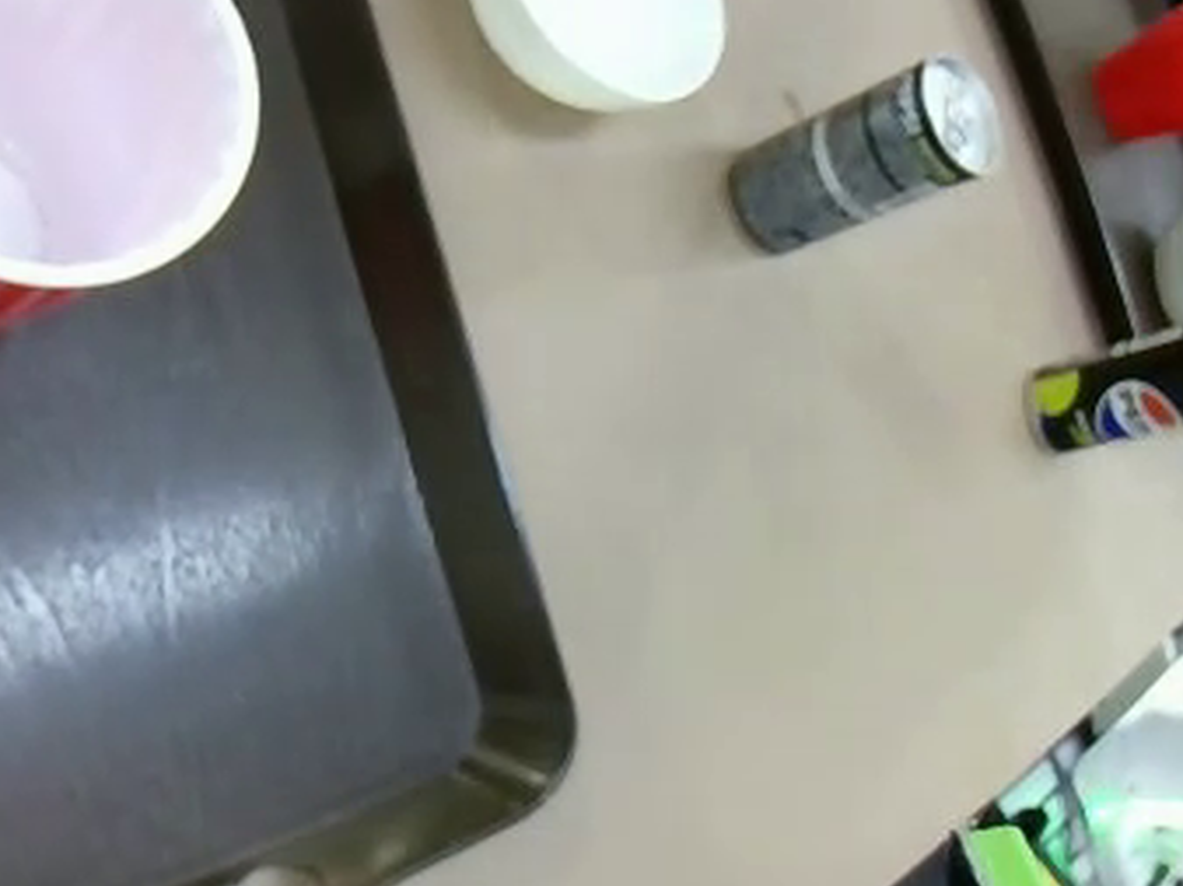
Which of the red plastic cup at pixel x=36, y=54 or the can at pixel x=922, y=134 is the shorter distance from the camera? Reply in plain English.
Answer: Between the red plastic cup at pixel x=36, y=54 and the can at pixel x=922, y=134, the one that comes first in depth is the red plastic cup.
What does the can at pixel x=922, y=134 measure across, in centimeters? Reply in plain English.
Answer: Edge to edge, the can at pixel x=922, y=134 spans 4.8 cm.
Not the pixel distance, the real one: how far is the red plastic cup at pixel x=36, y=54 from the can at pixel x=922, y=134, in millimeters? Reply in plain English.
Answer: The red plastic cup at pixel x=36, y=54 and the can at pixel x=922, y=134 are 346 mm apart.
